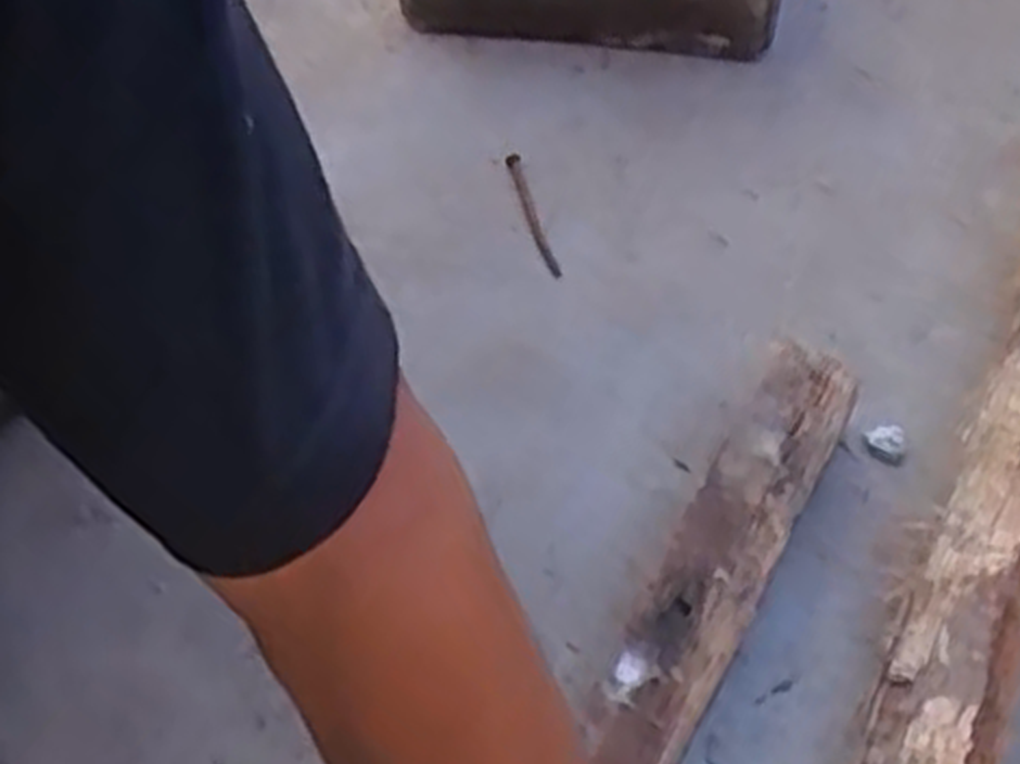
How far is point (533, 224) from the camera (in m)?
0.639
